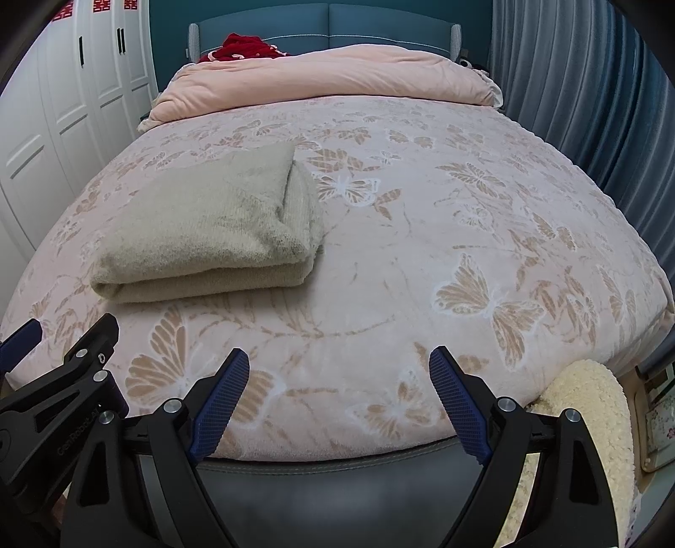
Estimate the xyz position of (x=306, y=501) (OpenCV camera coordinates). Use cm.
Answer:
(-2.7, 18.1, 15.9)

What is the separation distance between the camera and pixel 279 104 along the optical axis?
766 mm

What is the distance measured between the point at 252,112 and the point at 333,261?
0.76 meters

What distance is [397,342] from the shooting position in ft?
0.70

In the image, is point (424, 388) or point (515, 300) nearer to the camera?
point (424, 388)

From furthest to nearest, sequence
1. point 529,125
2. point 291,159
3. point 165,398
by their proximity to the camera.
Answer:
point 529,125, point 291,159, point 165,398

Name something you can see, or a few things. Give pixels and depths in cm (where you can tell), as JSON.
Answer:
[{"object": "pink butterfly-print bedspread", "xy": [463, 235], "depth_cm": 30.6}, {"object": "cream fleecy cloth", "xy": [591, 405]}]

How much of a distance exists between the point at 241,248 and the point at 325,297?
8.8 centimetres

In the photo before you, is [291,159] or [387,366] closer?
[387,366]

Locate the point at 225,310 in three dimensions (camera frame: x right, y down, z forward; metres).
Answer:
(-0.106, 0.025, 0.226)

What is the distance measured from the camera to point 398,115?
0.69 metres

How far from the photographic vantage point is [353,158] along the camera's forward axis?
437 mm

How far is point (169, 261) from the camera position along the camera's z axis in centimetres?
19.1

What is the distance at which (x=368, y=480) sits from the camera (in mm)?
173

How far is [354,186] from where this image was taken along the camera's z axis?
0.37m

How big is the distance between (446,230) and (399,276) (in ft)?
0.36

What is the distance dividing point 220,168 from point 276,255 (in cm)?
19.3

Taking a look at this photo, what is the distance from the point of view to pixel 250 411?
17.8 cm
